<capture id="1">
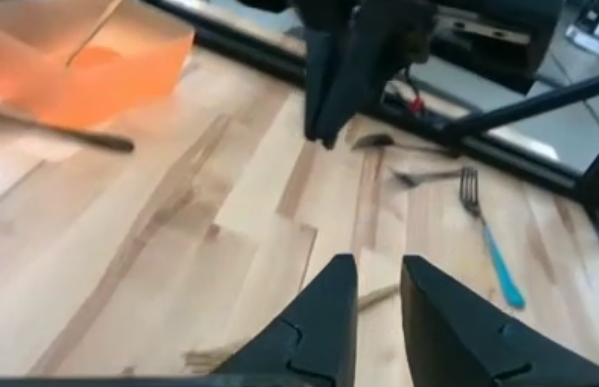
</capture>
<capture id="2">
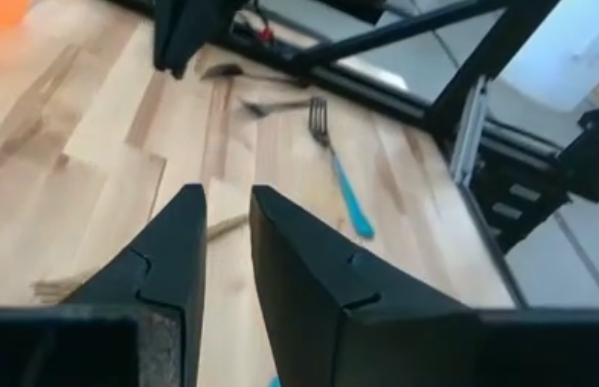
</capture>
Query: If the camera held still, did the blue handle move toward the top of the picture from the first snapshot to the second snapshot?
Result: yes
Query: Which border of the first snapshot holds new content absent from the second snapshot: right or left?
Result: left
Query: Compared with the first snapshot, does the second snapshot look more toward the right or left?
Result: right
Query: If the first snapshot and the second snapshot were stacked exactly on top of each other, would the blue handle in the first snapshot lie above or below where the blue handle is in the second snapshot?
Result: below
